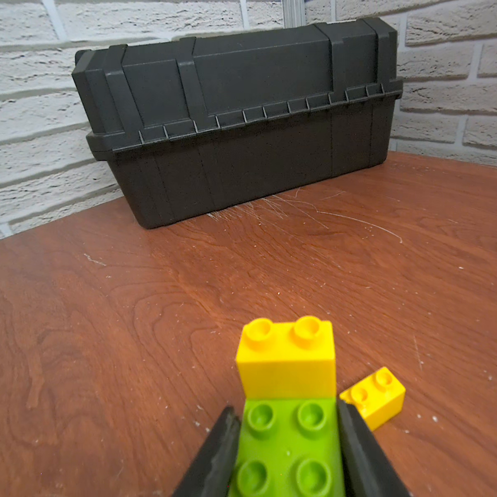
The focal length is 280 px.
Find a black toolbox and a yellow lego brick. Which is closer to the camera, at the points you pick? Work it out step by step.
Black toolbox: pixel (229, 119), depth ≈ 33.3 cm
Yellow lego brick: pixel (287, 353), depth ≈ 8.0 cm
Comparison: 8.0 < 33.3
Answer: yellow lego brick
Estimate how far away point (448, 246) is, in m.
0.269
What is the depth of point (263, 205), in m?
0.385
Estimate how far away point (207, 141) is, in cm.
33.7
